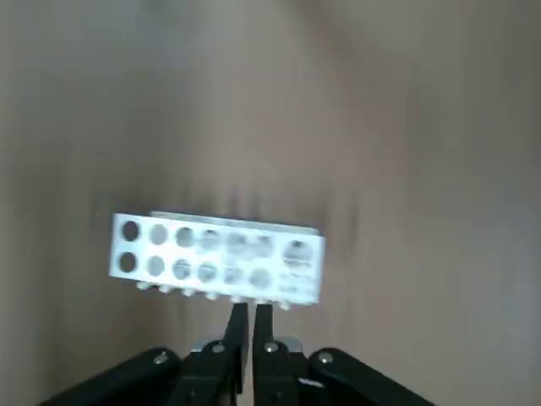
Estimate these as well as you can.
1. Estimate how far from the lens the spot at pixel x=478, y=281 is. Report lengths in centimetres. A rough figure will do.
Approximately 41 cm.
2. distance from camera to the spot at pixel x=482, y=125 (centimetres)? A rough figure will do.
The depth is 41 cm.
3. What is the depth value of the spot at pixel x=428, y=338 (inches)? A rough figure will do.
Roughly 16 in from the viewpoint.
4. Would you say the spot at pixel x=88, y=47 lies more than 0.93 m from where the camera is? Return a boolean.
false
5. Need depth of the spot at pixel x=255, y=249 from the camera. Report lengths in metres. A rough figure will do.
I'd say 0.34 m.
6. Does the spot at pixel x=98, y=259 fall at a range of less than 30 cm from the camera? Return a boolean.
false
